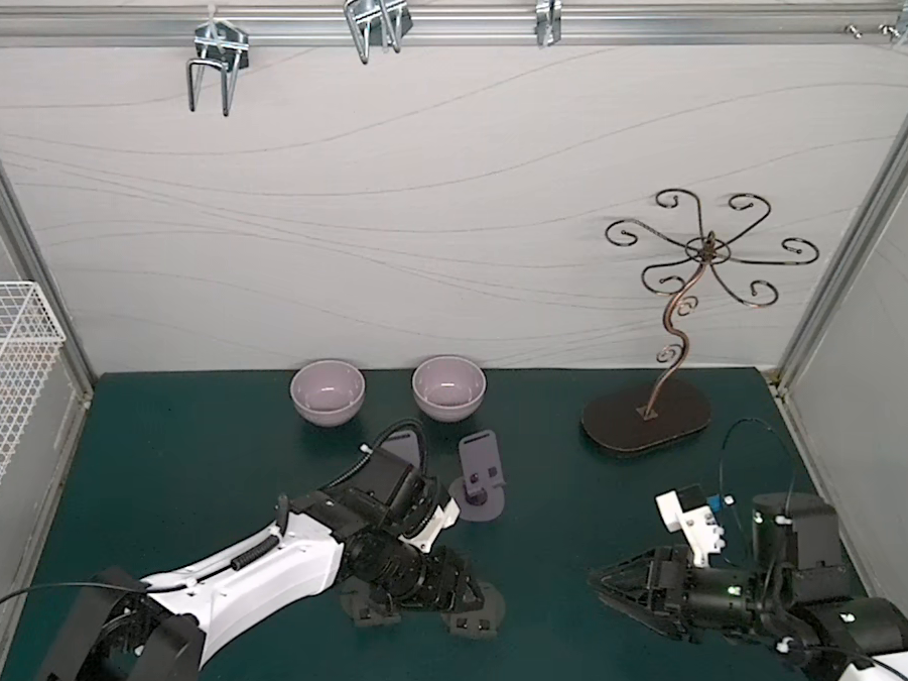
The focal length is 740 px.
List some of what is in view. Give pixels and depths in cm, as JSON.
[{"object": "brown metal jewelry stand", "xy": [645, 418], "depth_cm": 117.2}]
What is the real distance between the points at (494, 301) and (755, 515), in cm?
61.6
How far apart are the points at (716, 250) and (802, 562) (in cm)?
49.1
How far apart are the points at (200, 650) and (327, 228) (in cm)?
73.9
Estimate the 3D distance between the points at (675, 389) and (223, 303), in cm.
71.4
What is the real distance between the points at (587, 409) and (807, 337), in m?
0.375
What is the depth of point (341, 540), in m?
0.634
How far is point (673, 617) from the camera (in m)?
0.677
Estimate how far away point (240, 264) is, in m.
1.101
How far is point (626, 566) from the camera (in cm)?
72.3
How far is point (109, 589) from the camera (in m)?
0.490
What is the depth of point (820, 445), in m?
1.214
